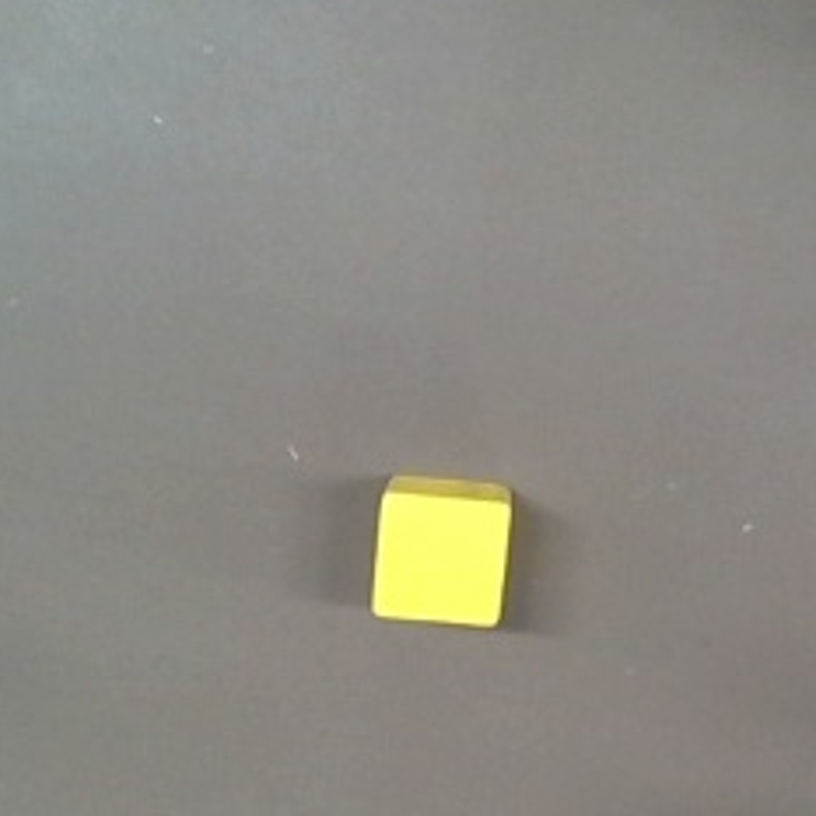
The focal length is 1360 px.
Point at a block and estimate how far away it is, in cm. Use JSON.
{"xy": [443, 551], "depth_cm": 52.4}
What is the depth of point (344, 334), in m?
0.56
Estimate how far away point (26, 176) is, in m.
0.55
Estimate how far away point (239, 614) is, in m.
0.58
